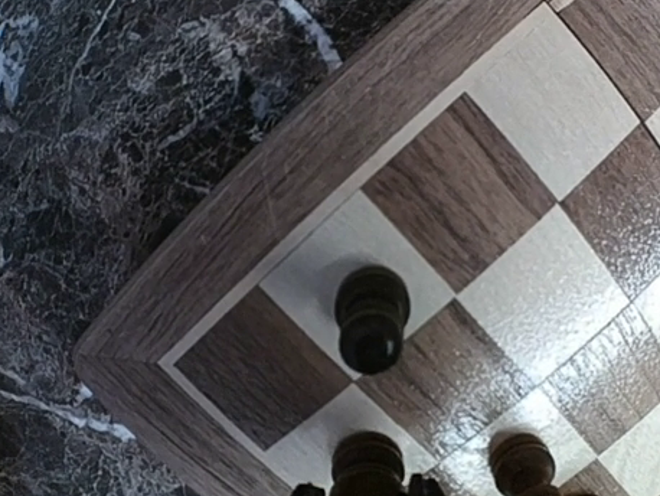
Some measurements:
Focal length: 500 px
Question: Which of the point at (415, 199) and the point at (84, 167) is the camera farther from?
Answer: The point at (84, 167).

Question: Does the point at (41, 33) lie beyond 9 cm of the camera? True or false?
Answer: True.

Question: How far does the point at (565, 23) lie from the point of view of this shot? I need it in centimetres.
Answer: About 9.0 cm.

Question: Along the viewing direction, how far away is the point at (421, 495)? I need it in centimetres.
Answer: About 8.3 cm.

Question: Am I right that the point at (497, 436) is closer to the camera than the point at (41, 462), or not? True or false?
Answer: True.

Question: How far would I have to move to get from the point at (421, 495) to the point at (84, 167) in a straight line? I need it in centimetres.
Answer: About 12.6 cm.

